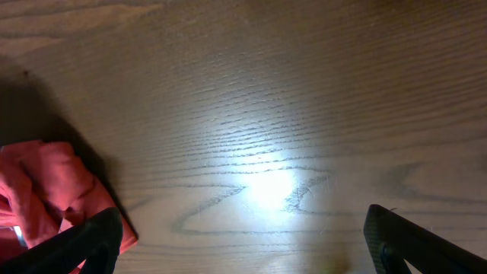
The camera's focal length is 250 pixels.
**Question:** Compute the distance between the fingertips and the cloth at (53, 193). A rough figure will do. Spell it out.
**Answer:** Twenty-five centimetres.

